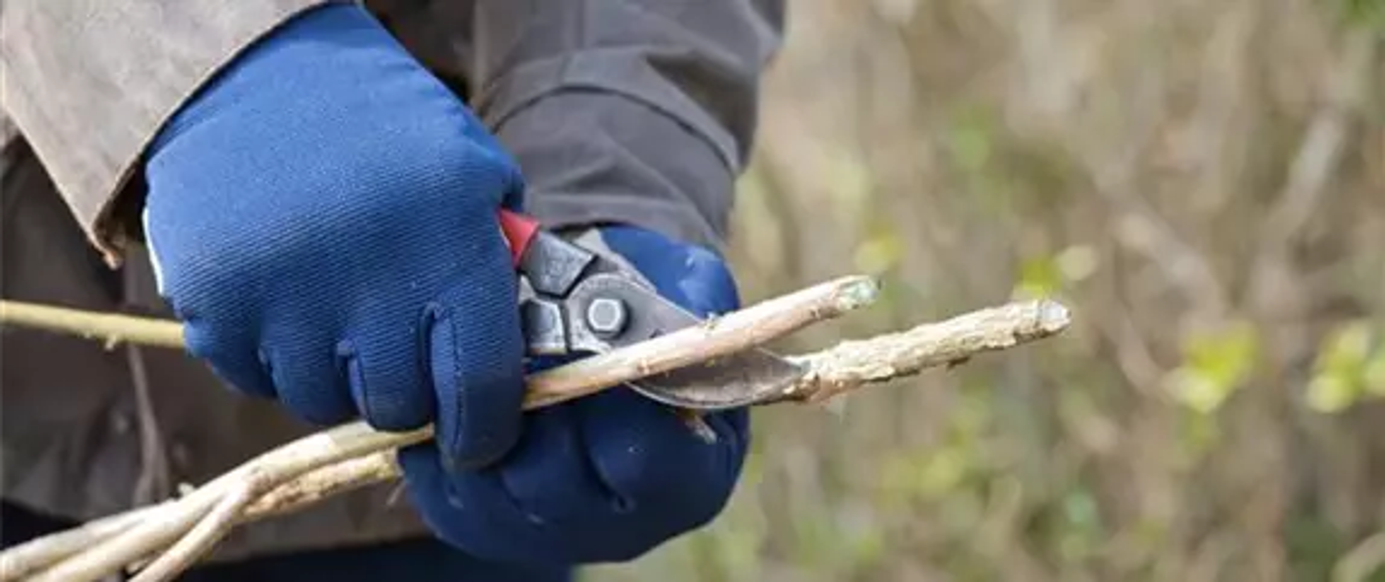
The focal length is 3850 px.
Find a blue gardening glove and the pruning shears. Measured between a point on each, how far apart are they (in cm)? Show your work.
Blue gardening glove: pixel (597, 455), depth ≈ 124.0 cm
Pruning shears: pixel (621, 319), depth ≈ 117.3 cm
Offset in the image plane ≈ 4.5 cm
Depth offset = 124.0 - 117.3 = 6.7 cm
Straight-line distance = √(offset in the image plane² + depth offset²) = √(4.5² + 6.7²) = 8.1 cm
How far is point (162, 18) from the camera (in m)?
1.206
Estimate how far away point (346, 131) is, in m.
1.156
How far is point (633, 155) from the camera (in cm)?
136.0
